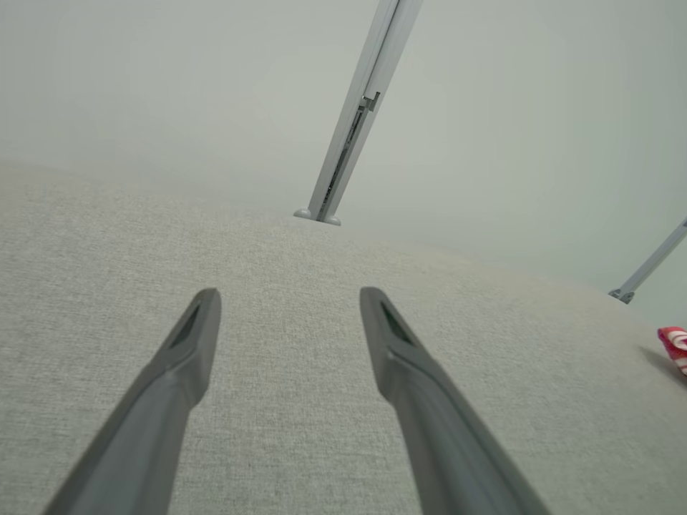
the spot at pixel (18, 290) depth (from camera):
18.6 cm
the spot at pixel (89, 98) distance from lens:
57.2 cm
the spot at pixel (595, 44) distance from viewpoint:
74.4 cm
